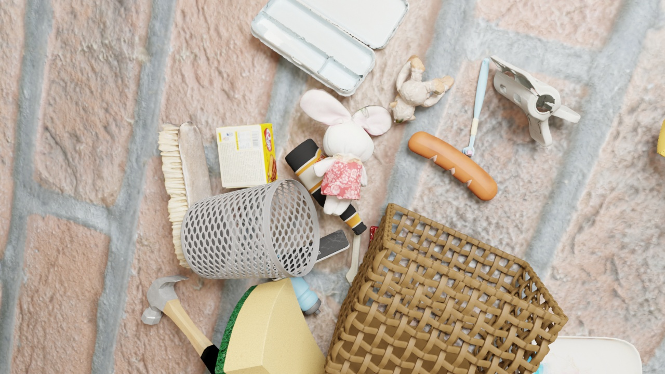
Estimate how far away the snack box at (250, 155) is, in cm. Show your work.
Edge pixels: (244, 125), (249, 187)
True span ≈ 10.8 cm
Span in the image = √((249 - 244)² + (187 - 125)²) = 62 px
Focal length ≈ 480 px
Depth = focal length · true span / span in the image = 480 · 10.8 / 62 = 83.6 cm
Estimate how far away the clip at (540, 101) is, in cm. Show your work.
Edge pixels: (491, 56), (578, 121)
True span ≈ 16.0 cm
Span in the image = √((578 - 491)² + (121 - 56)²) = 109 px
Depth = focal length · true span / span in the image = 480 · 16.0 / 109 = 70.5 cm
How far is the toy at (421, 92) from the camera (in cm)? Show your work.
Edge pixels: (424, 67), (393, 119)
True span ≈ 9.7 cm
Span in the image = √((424 - 393)² + (119 - 67)²) = 61 px
Depth = focal length · true span / span in the image = 480 · 9.7 / 61 = 76.3 cm
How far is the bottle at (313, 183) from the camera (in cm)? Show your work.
Edge pixels: (297, 146), (359, 235)
True span ≈ 18.5 cm
Span in the image = √((359 - 297)² + (235 - 146)²) = 108 px
Depth = focal length · true span / span in the image = 480 · 18.5 / 108 = 82.2 cm
